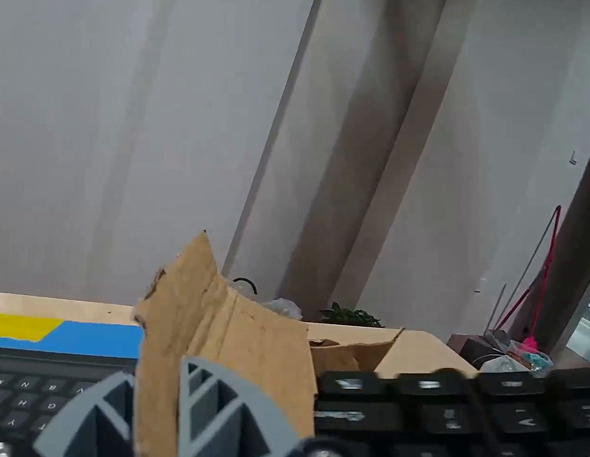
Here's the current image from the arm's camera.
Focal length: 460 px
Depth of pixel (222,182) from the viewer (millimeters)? 1745 millimeters, roughly.
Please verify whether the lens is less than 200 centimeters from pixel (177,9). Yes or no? yes
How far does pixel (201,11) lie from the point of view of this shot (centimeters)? It's roughly 146.8 centimeters from the lens.
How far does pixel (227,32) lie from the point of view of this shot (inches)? 60.6 inches from the camera.
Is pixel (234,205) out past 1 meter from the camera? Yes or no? yes
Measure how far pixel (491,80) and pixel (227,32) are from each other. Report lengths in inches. It comes to 54.2 inches.
